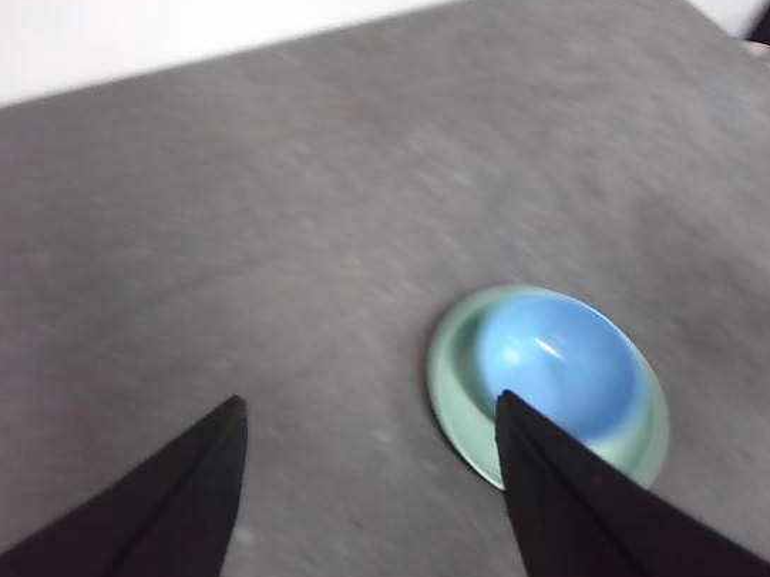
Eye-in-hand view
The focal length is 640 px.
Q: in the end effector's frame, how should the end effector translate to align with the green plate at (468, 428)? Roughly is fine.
Translate 8 centimeters right and 25 centimeters down.

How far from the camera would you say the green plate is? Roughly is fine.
Maybe 53 centimeters.

